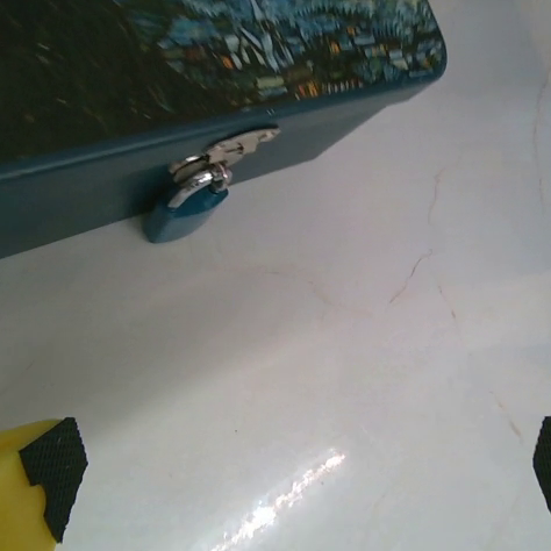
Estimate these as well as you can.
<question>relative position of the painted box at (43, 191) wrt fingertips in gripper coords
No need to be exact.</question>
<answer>Left by 5 centimetres, up by 5 centimetres and forward by 2 centimetres</answer>
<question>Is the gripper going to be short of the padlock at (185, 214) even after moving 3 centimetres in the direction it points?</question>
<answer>Yep</answer>
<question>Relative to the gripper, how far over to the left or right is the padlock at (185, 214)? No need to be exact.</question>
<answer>Left by 4 centimetres</answer>
